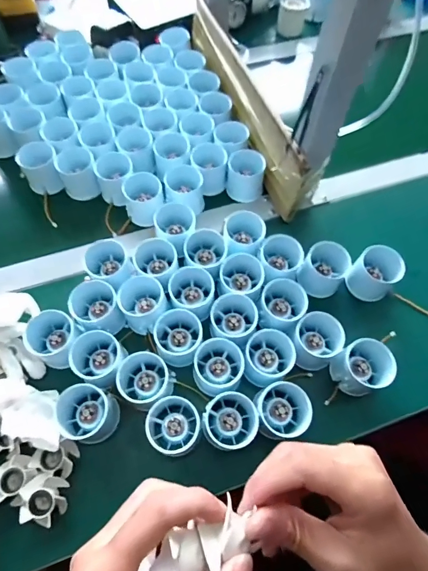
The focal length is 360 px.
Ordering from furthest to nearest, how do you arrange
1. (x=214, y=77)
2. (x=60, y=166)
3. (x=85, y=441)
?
(x=214, y=77) > (x=60, y=166) > (x=85, y=441)

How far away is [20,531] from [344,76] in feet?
3.656

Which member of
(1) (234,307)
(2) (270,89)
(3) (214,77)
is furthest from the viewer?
(2) (270,89)

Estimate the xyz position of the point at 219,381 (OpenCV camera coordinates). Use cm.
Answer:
(0.6, 10.6, 39.3)

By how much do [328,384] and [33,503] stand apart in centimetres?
32.9

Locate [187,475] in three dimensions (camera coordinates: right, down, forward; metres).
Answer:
(-0.030, 0.213, 0.398)

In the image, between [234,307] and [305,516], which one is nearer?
[305,516]

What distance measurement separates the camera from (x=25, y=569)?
13.00 inches

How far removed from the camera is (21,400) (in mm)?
371

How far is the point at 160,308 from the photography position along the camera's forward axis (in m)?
0.401

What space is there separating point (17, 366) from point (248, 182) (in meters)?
0.382

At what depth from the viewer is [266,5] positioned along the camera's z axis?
2.480 ft

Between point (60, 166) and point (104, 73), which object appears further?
point (104, 73)

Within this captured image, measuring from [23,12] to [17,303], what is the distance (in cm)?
63.6

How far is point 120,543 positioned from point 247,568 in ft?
0.243

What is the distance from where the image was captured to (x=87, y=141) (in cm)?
53.0

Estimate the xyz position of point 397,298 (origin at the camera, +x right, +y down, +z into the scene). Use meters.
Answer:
(0.240, 0.017, 0.466)

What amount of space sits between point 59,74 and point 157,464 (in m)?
0.610

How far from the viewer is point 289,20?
28.38 inches

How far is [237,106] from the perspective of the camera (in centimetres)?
54.3

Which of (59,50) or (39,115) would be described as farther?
(59,50)

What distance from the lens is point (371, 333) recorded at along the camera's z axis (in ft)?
1.562

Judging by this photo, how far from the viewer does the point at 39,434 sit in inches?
13.88
